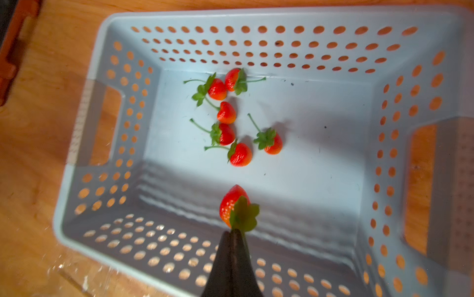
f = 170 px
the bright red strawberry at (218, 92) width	0.022m.
